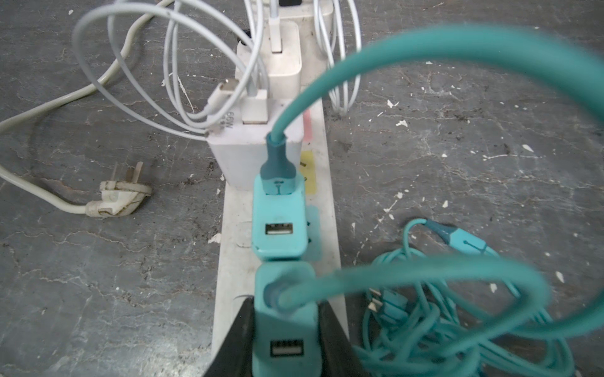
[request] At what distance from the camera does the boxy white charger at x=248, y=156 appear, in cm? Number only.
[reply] 11.3
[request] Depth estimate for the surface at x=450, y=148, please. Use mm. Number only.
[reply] 195
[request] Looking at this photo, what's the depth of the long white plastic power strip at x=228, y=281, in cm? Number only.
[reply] 13.0
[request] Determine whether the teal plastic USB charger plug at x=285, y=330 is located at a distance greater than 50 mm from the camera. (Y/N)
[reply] Y
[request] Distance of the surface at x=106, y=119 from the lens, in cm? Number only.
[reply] 21.9
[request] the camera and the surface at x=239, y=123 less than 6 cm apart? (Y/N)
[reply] N
